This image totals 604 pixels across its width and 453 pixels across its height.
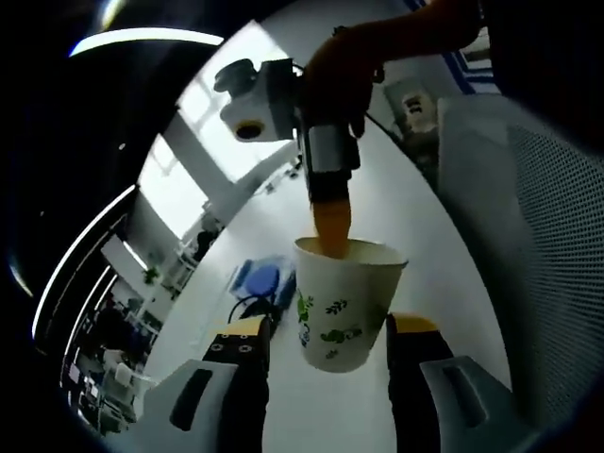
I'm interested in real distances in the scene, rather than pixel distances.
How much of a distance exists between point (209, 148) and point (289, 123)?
118.14 inches

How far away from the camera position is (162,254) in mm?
4117

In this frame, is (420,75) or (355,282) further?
(420,75)

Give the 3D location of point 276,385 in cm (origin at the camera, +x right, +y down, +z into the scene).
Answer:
(-5.9, 20.0, 20.0)

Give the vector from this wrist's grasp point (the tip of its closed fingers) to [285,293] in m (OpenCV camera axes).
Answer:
(-0.061, 0.055, 0.207)

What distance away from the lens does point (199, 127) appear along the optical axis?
221.1cm

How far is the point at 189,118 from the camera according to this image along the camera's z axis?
2.113 metres

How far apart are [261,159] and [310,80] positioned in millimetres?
2630

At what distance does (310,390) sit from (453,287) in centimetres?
19.4

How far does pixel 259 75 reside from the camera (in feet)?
0.392

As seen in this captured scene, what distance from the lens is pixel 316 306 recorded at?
0.105 meters

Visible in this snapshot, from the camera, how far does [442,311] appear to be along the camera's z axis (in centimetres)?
16.4

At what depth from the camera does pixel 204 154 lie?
246.9cm

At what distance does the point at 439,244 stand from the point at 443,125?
187 millimetres

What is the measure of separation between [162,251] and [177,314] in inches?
196.37

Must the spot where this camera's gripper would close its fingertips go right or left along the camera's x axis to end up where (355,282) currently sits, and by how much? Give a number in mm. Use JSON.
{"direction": "right", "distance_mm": 19}

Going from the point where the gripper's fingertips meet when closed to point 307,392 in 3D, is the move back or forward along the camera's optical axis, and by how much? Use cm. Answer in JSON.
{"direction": "forward", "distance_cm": 5.1}

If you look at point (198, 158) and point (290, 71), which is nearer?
point (290, 71)

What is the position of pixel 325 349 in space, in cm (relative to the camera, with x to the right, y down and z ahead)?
(0.2, 7.3, 11.0)

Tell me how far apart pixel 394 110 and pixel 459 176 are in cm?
208.7

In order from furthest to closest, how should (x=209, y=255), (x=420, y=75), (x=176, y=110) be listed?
(x=176, y=110) → (x=420, y=75) → (x=209, y=255)

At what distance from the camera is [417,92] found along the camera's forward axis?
149.2 centimetres

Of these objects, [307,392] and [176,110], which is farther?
[176,110]

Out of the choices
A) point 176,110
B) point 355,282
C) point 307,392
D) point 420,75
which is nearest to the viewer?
point 355,282

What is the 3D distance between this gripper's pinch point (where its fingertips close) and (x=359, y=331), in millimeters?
32

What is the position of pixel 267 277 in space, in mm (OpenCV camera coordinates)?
(-112, 94, 394)

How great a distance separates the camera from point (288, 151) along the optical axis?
92.66 inches
